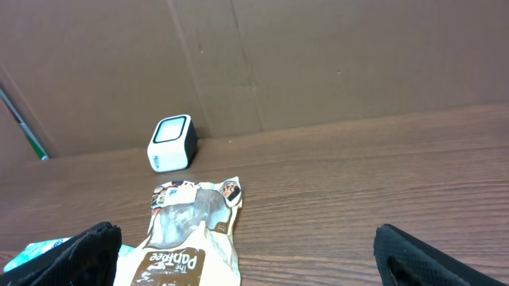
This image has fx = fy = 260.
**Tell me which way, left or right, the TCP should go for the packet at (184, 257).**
left

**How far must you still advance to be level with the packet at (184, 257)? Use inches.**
5.3 inches

